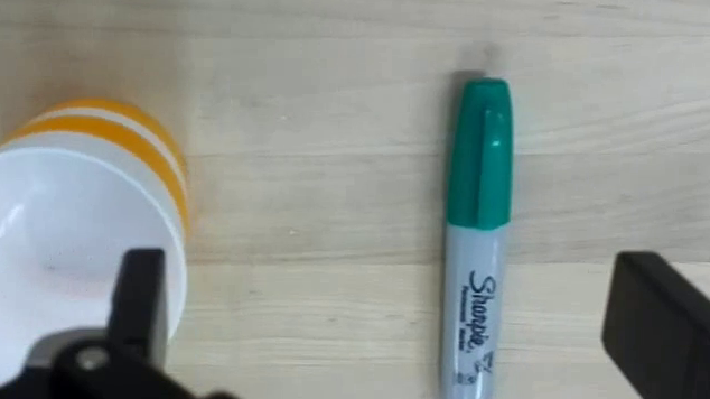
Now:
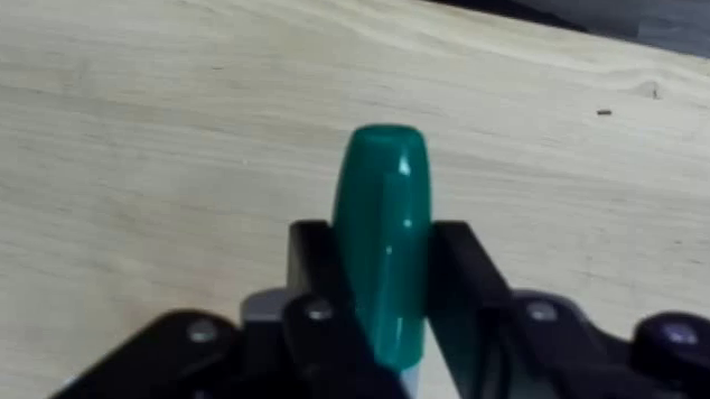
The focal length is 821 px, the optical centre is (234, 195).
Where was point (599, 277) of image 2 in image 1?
out of view
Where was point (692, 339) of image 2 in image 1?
on the gripper
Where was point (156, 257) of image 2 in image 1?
out of view
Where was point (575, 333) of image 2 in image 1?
on the gripper
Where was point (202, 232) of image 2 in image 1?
out of view
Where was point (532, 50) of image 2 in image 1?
out of view
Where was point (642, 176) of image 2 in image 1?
out of view
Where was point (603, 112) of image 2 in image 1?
out of view
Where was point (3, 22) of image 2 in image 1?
out of view
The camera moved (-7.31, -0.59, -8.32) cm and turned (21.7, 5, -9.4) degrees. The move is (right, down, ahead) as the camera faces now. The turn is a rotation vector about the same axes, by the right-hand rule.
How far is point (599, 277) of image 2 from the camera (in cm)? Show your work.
Match in image 1: out of view, so can't triangulate
Depth ≈ 37.5 cm
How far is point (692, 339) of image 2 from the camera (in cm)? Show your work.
Match in image 1: it moves with the camera, so can't triangulate
Depth ≈ 11.8 cm
